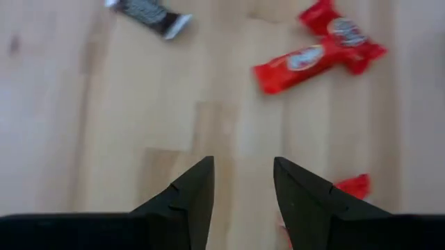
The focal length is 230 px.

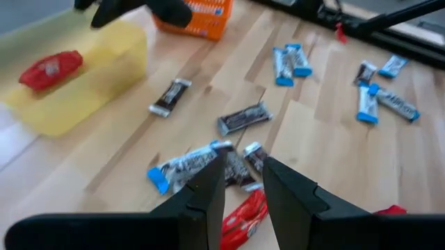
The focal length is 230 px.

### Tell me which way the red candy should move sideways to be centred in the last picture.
right

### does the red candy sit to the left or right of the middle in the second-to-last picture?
right

